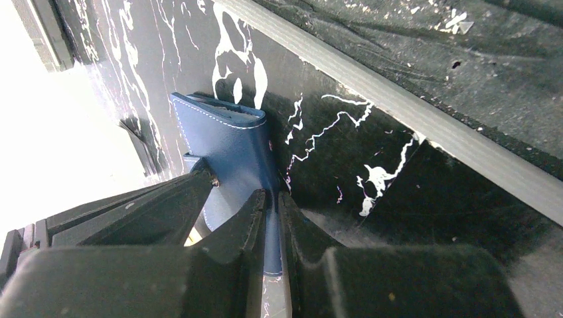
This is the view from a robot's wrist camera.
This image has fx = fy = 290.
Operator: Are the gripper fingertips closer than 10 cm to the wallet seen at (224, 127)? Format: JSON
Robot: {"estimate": true}
